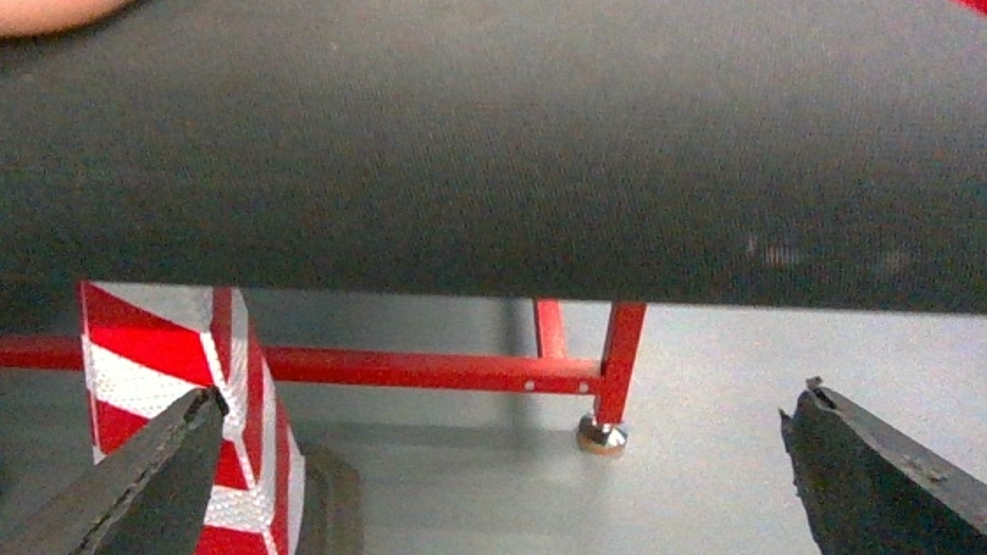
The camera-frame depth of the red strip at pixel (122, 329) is 64.1 cm.
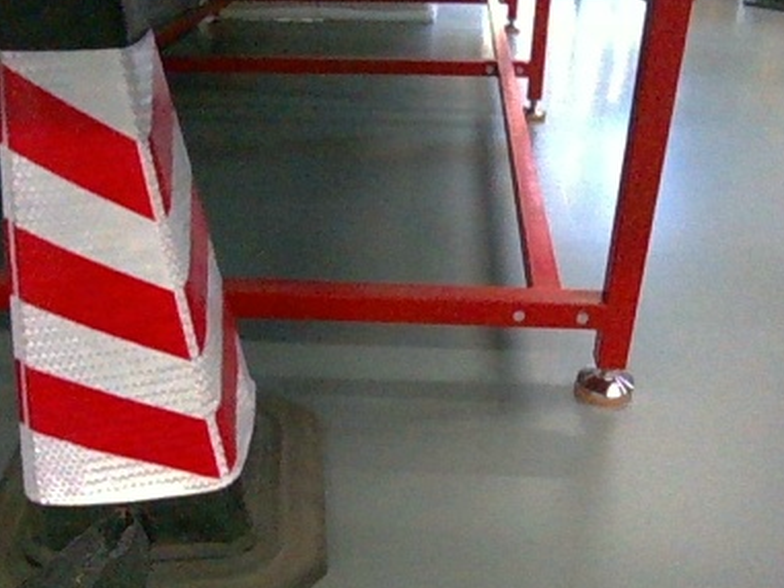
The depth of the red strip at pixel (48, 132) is 65.0 cm.
